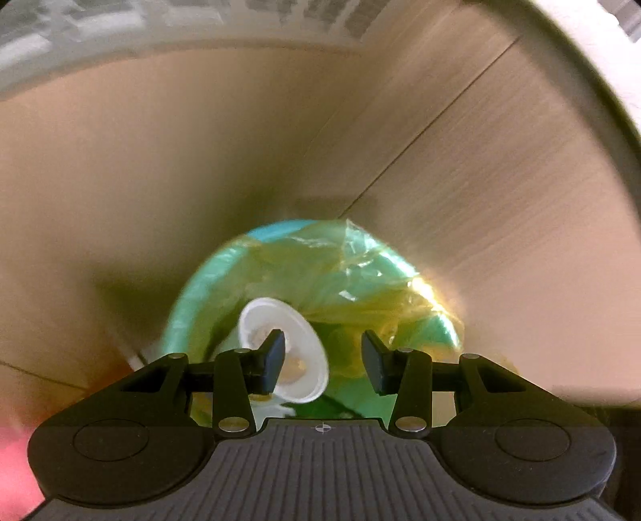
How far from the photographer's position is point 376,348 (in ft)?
0.368

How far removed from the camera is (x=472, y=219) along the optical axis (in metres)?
0.303

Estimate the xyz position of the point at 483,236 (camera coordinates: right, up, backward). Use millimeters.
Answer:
(185, 28, -306)

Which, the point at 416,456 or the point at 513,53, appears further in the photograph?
the point at 513,53

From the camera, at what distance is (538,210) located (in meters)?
0.247

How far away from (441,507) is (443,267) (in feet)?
1.148

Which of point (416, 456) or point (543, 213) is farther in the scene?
point (543, 213)

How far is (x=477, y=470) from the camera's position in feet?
0.132

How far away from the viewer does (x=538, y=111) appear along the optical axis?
7.59 inches

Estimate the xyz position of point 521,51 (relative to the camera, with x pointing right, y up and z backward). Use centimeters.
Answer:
(17.4, 18.2, -16.7)

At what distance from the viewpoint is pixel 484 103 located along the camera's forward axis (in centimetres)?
22.1

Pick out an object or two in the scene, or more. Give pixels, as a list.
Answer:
- yellow-green plastic bag (361,273)
- teal trash bin (188,305)
- white cup (289,341)

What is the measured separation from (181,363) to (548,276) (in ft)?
1.194

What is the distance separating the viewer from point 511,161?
238 mm

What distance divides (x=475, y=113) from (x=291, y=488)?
0.303 metres

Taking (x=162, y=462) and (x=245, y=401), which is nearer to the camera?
(x=162, y=462)

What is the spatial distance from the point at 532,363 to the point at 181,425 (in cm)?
46.3

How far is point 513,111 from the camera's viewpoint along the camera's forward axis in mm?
208
